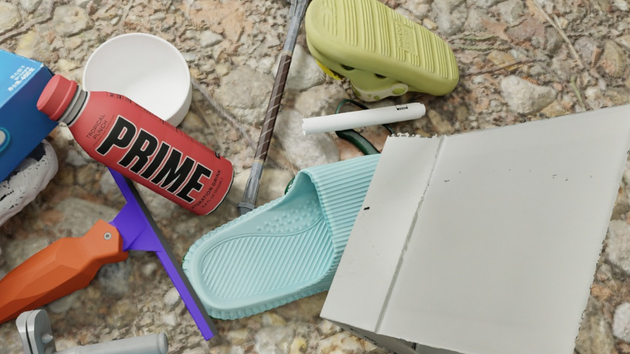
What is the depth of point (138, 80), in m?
0.606
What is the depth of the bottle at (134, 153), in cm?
56.5
